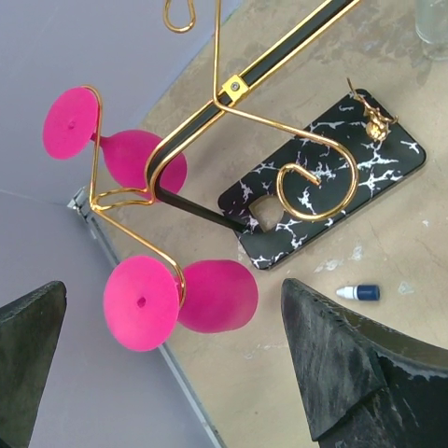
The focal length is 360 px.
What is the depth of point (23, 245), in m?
0.619
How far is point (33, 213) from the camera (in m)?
0.705
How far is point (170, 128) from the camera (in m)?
0.682
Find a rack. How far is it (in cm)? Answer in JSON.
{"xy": [236, 89], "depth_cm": 28.3}
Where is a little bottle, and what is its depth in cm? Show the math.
Position in the image: (358, 292)
Endpoints: (336, 293), (379, 293)
Apparent size = 379 - 336 = 43 px
True size ~ 5.1 cm
Distance = focal length * true size / apparent size = 360 * 5.1 / 43 = 42.7 cm
